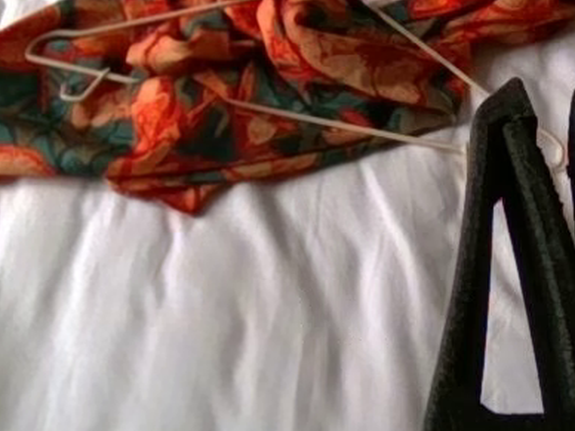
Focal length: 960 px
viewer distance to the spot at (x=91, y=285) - 65.6 cm
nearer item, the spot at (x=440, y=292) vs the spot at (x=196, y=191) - The spot at (x=440, y=292)
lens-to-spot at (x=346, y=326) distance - 59.5 cm
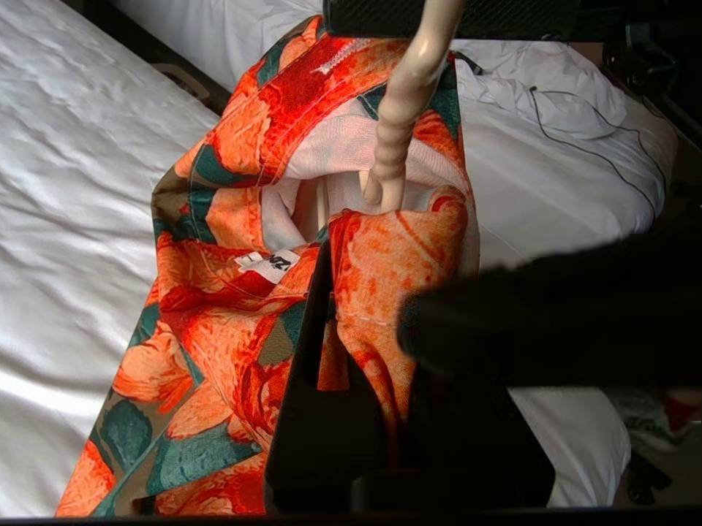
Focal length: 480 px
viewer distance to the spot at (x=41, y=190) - 47.3 cm
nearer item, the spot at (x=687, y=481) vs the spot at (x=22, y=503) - The spot at (x=22, y=503)
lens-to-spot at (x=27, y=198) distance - 46.1 cm
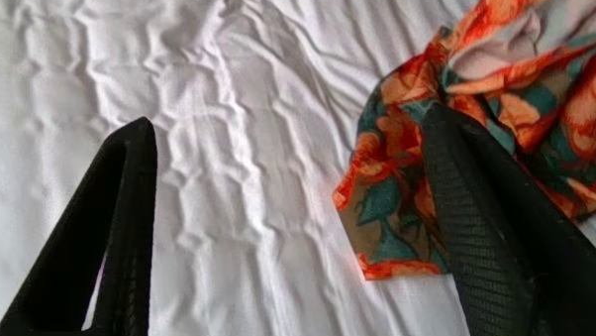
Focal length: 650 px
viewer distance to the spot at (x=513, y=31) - 58.0 cm
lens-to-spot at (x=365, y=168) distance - 60.7 cm
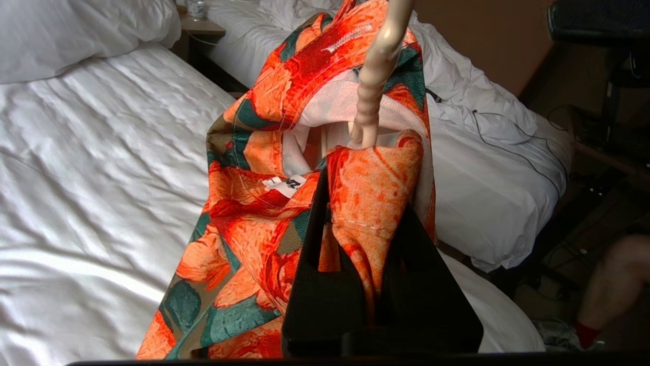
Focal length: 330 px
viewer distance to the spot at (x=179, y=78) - 84.0 cm
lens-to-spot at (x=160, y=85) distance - 78.8 cm
